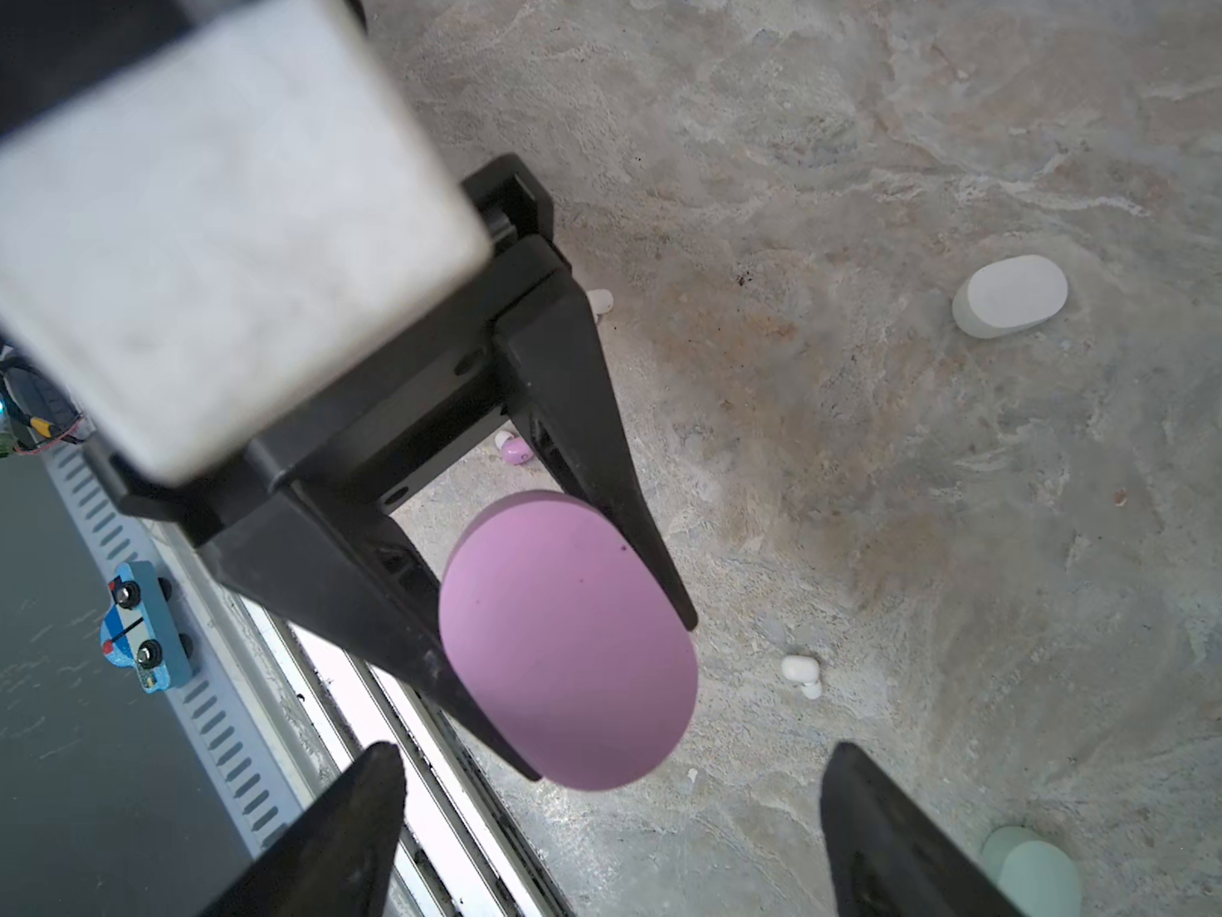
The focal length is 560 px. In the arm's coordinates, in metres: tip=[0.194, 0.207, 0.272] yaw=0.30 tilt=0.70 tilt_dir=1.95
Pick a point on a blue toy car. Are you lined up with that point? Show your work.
Blue toy car: at (142, 628)
Spot straight below the gripper: (613, 736)
Offset right in the image ≈ -0.310 m
Offset up in the image ≈ 0.004 m
Image right, in the arm's axes = (cos(yaw), sin(yaw)) = (cos(0.30), sin(0.30)) = (0.955, 0.296)
Image up, in the arm's axes = (-sin(yaw), cos(yaw)) = (-0.296, 0.955)
Move = offset right * image right + offset up * image up = -0.310 * (0.955, 0.296) + 0.004 * (-0.296, 0.955) = (-0.297, -0.088) m
Goal = tip + move = (0.194, 0.207) + (-0.297, -0.088) = (-0.103, 0.119) m
Distance to move = sqrt((-0.297)^2 + (-0.088)^2) = 0.310 m
Lined up (within 0.02 m)? 0.310 >= 0.02, so no
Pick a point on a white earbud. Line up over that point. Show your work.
White earbud: at (803, 674)
Spot straight below the gripper: (613, 736)
Offset right in the image ≈ 0.100 m
Offset up in the image ≈ -0.015 m, after correcting for the viewing angle (in raw pixels, the point is above the landing spot)
Image right, in the arm's axes = (cos(yaw), sin(yaw)) = (cos(0.30), sin(0.30)) = (0.955, 0.296)
Image up, in the arm's axes = (-sin(yaw), cos(yaw)) = (-0.296, 0.955)
Move = offset right * image right + offset up * image up = 0.100 * (0.955, 0.296) + (-0.015) * (-0.296, 0.955) = (0.100, 0.015) m
Goal = tip + move = (0.194, 0.207) + (0.100, 0.015) = (0.294, 0.222) m
Distance to move = sqrt(0.100^2 + 0.015^2) = 0.101 m
Lined up before the move (within 0.02 m)? 0.101 >= 0.02, so no
